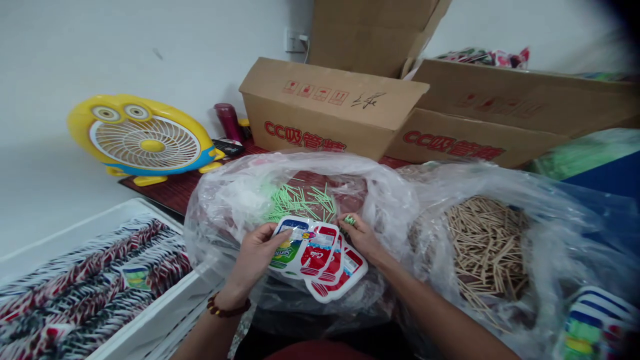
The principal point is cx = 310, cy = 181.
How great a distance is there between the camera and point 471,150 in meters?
0.548

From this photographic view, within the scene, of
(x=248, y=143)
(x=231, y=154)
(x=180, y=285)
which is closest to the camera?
(x=180, y=285)

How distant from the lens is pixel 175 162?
0.447 m

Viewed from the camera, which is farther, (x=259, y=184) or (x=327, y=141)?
(x=327, y=141)

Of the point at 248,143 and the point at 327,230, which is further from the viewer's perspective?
the point at 248,143

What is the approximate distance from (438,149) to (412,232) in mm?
457

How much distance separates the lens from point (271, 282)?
1.097ft

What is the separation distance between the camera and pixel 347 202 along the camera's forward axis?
18.98 inches

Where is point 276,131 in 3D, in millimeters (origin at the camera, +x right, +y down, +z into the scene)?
(-112, -219, 520)

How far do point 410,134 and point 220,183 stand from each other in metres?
0.665

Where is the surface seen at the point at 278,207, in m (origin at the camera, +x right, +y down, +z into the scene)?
(-0.087, 0.098, 0.436)

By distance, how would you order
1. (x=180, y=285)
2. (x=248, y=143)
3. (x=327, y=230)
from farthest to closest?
1. (x=248, y=143)
2. (x=180, y=285)
3. (x=327, y=230)

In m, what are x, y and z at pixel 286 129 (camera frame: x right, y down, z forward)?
(-0.074, -0.216, 0.493)

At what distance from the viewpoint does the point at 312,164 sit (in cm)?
35.1

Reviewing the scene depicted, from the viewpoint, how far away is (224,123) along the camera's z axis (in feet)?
1.937

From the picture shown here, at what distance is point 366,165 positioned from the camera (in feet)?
1.177

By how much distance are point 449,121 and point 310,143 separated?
0.455m

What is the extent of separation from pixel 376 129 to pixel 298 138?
0.770ft

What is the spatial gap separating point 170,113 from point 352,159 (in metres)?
0.446

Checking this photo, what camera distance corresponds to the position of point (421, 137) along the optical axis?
1.876 feet

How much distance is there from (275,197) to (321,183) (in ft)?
0.558

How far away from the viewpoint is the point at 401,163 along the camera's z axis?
677 mm

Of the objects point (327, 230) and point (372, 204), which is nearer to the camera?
point (327, 230)
